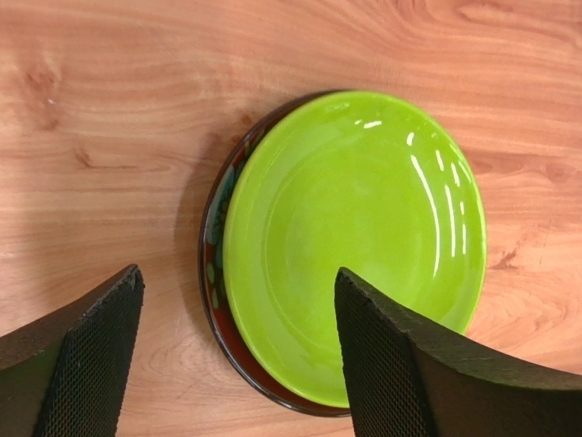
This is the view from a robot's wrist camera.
**Between pixel [42, 271] and pixel [380, 293], how far is it?
A. 5 inches B. 4 inches C. 3 inches**
A

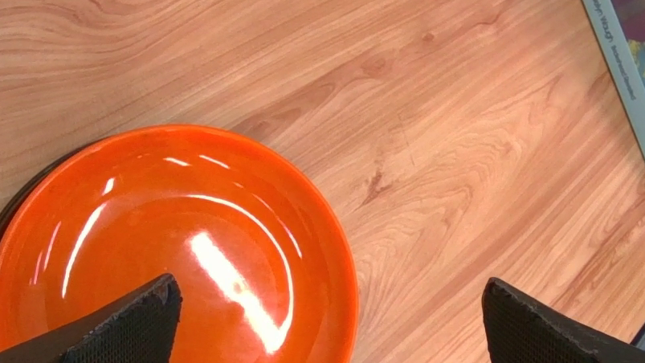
**Between pixel [533, 217] and pixel [2, 69], how far is it?
A. 12 inches B. 3 inches C. 24 inches D. 6 inches**
A

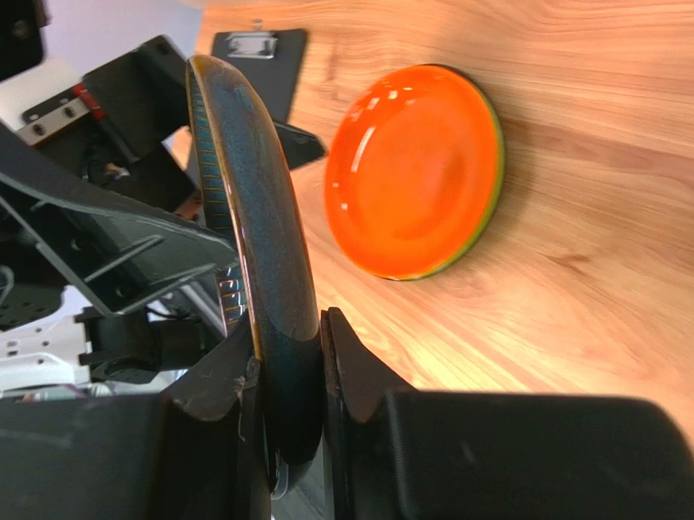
**Between pixel [97, 160] and pixel [527, 287], how far is it?
A. 21 inches B. 15 inches C. 10 inches**
C

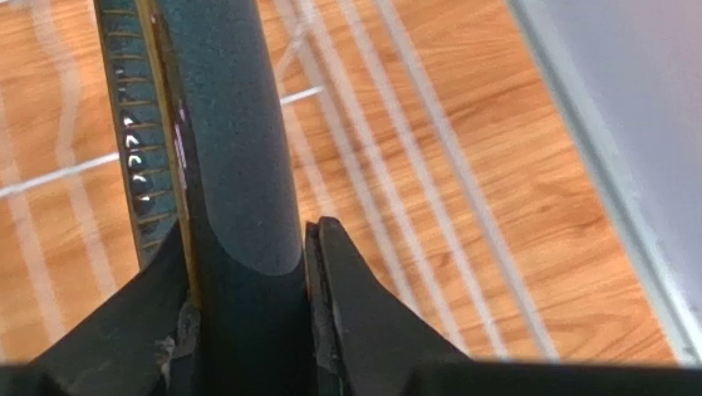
**Between pixel [539, 233] and pixel [339, 165], how far is it?
A. 5 inches B. 2 inches C. 3 inches**
A

